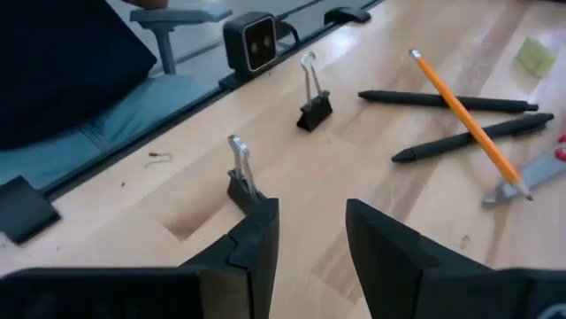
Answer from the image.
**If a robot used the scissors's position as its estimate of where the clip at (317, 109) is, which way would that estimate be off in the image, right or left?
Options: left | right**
right

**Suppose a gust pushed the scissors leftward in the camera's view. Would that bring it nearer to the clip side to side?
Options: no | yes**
yes

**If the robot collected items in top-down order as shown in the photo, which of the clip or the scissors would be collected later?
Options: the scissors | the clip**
the scissors

